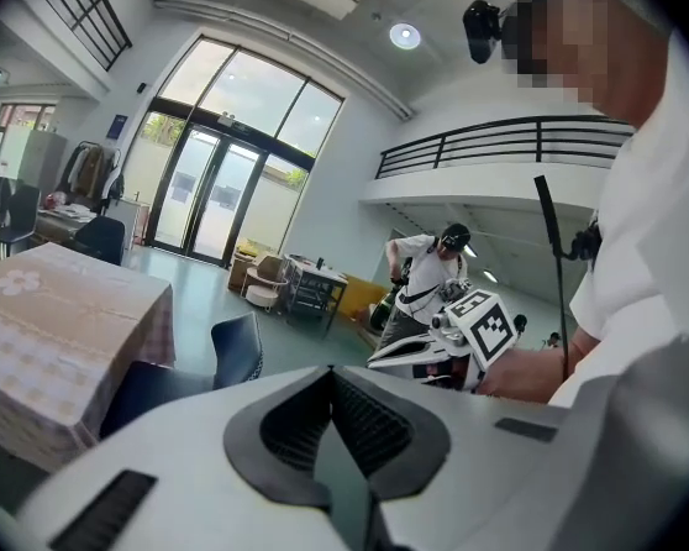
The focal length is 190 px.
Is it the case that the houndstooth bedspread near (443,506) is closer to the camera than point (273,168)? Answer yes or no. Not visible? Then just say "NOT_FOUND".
NOT_FOUND
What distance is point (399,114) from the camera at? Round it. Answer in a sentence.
Point (399,114) has a depth from the camera of 3.5 m.
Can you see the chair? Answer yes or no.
yes
